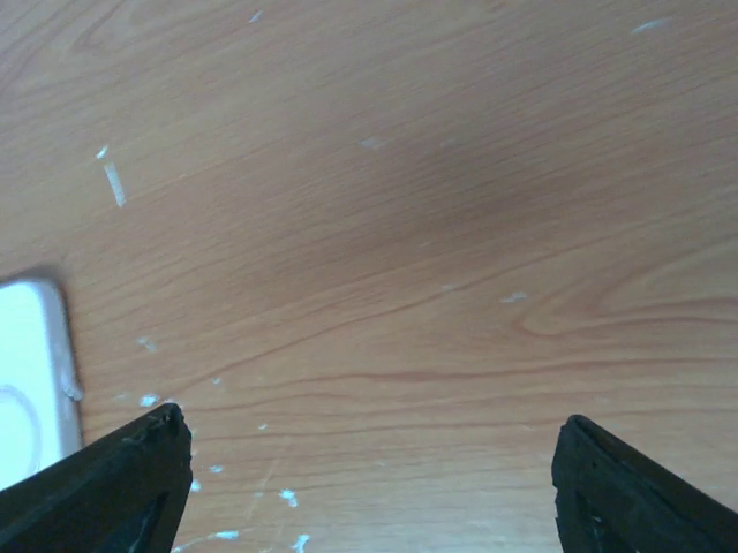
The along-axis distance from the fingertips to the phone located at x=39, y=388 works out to 8.8 centimeters.
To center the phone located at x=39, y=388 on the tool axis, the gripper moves 15.7 centimeters to the left and 7.1 centimeters down.
